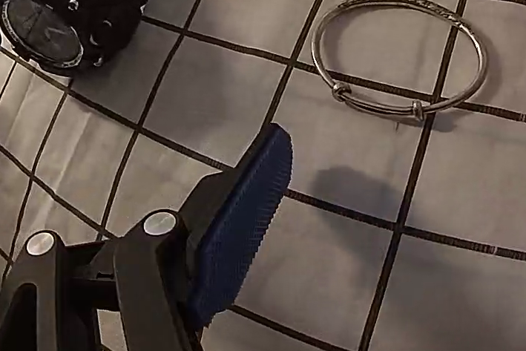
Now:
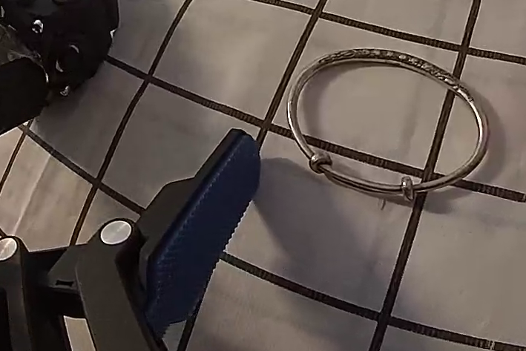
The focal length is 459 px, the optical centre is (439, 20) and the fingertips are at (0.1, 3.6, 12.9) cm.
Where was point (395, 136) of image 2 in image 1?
[407, 66]
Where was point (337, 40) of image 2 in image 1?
out of view
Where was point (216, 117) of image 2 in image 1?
[247, 61]
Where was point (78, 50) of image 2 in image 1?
[111, 24]
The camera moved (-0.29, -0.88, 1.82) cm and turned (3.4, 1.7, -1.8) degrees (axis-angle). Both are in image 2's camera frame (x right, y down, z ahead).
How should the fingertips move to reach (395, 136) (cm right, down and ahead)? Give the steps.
Match in image 1: (407, 66)
Lens distortion: too large to triangulate
Depth ≈ 11.8 cm
Right of the camera = (x − centre x) × depth ÷ focal length = (395 − 439) × 11.8 ÷ 459 = -1.1 cm
Down from the camera = (y − centre y) × depth ÷ focal length = (136 − 20) × 11.8 ÷ 459 = 3.0 cm
Offset = (right, down, depth) − fingertips = (-1.1, 3.0, 11.8) − (0.1, 3.6, 12.9) = (-1.2, -0.6, -1.1) cm
Would closing now pinch that exact spot? yes
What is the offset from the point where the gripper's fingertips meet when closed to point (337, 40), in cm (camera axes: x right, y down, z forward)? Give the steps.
Match in image 1: out of view, so can't triangulate
Depth ≈ 13.4 cm
Right of the camera = (x − centre x) × depth ÷ focal length = (337 − 439) × 13.4 ÷ 459 = -3.0 cm
Down from the camera = (y − centre y) × depth ÷ focal length = (40 − 20) × 13.4 ÷ 459 = 0.6 cm
Offset = (right, down, depth) − fingertips = (-3.0, 0.6, 13.4) − (0.1, 3.6, 12.9) = (-3.1, -3.0, 0.5) cm
Would closing now pinch that exact spot? no
